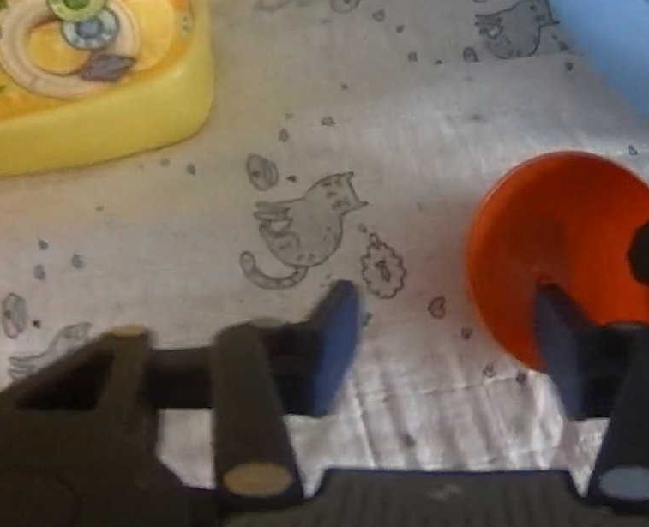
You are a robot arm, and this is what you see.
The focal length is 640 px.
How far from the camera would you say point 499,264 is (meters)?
0.166 meters
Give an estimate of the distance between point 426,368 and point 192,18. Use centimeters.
13.6 centimeters
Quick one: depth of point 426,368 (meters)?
0.191 meters
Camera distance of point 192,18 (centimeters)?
20.0 centimeters
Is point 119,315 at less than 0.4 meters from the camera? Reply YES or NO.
YES
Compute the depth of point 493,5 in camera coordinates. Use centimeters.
24.2 centimeters
